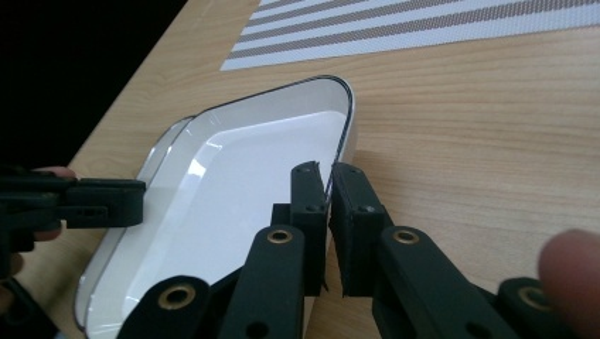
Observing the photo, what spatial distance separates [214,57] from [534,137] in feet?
0.946

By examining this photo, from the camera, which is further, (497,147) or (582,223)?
(497,147)

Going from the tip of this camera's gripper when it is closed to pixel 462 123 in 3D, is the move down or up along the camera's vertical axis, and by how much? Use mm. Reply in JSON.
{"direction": "up", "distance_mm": 29}

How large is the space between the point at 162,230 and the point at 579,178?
0.704 ft

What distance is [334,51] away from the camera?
23.0cm

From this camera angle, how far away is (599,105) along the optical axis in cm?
12.8

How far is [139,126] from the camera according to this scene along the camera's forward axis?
1.067ft

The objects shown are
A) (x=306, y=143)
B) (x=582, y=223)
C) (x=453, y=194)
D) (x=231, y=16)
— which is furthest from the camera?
(x=231, y=16)

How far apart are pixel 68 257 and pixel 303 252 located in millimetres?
299

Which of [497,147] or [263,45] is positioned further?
[263,45]

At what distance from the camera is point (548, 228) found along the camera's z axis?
115 mm

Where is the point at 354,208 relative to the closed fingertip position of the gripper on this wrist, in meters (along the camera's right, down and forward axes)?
(0.004, 0.003, -0.039)

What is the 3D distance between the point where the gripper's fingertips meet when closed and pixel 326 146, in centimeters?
5.5

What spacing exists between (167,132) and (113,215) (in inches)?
2.61

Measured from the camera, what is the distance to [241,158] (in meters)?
0.196

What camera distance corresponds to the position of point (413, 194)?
14.7cm

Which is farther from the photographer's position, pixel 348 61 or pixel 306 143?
pixel 348 61

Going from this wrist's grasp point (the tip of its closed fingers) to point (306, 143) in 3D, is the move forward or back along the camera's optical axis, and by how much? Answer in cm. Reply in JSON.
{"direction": "forward", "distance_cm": 5.9}

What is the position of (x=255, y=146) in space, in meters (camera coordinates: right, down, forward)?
(-0.028, -0.014, 0.194)

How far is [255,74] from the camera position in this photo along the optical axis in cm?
26.6

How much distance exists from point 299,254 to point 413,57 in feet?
0.557

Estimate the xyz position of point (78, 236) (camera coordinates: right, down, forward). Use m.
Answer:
(-0.203, 0.062, 0.280)

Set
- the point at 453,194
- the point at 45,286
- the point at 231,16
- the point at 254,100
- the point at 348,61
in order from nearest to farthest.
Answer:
the point at 453,194
the point at 254,100
the point at 348,61
the point at 45,286
the point at 231,16

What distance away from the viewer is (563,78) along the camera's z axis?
140 mm

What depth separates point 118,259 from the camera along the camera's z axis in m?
0.186

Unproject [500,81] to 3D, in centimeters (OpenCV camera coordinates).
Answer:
(10.2, -4.5, 15.4)

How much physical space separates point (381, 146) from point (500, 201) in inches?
2.47
